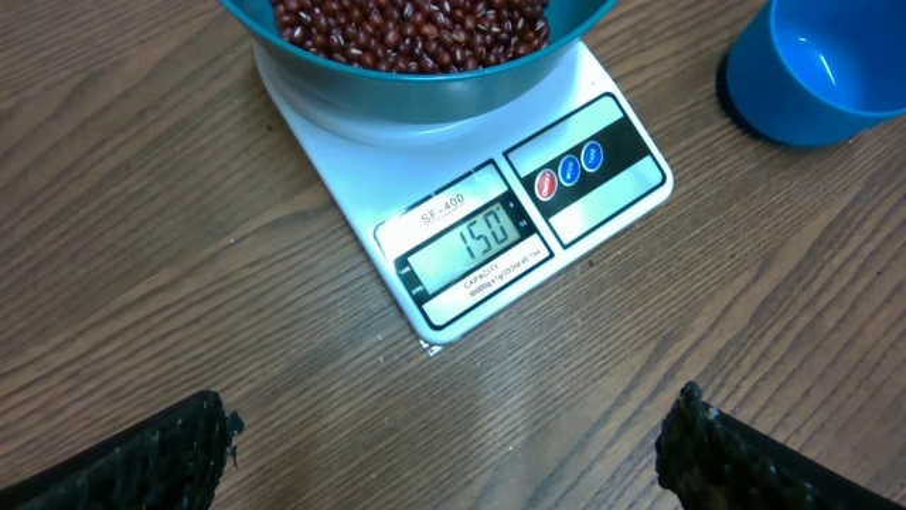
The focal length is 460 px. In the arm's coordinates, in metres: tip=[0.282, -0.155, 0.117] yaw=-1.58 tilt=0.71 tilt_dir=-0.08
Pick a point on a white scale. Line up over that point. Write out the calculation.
White scale: pixel (479, 199)
Spot straight below the gripper: (437, 394)
Error right in the picture: about 0.018 m
Error up in the picture: about 0.090 m
Picture right, in the arm's axes = (cos(yaw), sin(yaw)) = (cos(-1.58), sin(-1.58)) = (-0.009, -1.000)
Picture up, in the arm's axes = (-sin(yaw), cos(yaw)) = (1.000, -0.009)
Move = error right * picture right + error up * picture up = 0.018 * (-0.009, -1.000) + 0.090 * (1.000, -0.009) = (0.090, -0.019) m
Target = tip + move = (0.282, -0.155) + (0.090, -0.019) = (0.372, -0.174) m
Length of the move = sqrt(0.090^2 + (-0.019)^2) = 0.092 m
Lined up before the move (within 0.02 m)? 0.092 >= 0.02, so no
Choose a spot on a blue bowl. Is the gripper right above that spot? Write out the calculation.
Blue bowl: pixel (404, 98)
Spot straight below the gripper: (437, 394)
Error right in the picture: about -0.015 m
Error up in the picture: about 0.099 m
Picture right, in the arm's axes = (cos(yaw), sin(yaw)) = (cos(-1.58), sin(-1.58)) = (-0.009, -1.000)
Picture up, in the arm's axes = (-sin(yaw), cos(yaw)) = (1.000, -0.009)
Move = error right * picture right + error up * picture up = -0.015 * (-0.009, -1.000) + 0.099 * (1.000, -0.009) = (0.099, 0.014) m
Target = tip + move = (0.282, -0.155) + (0.099, 0.014) = (0.381, -0.141) m
Length of the move = sqrt(0.099^2 + 0.014^2) = 0.100 m
Lined up (within 0.02 m)? 0.100 >= 0.02, so no
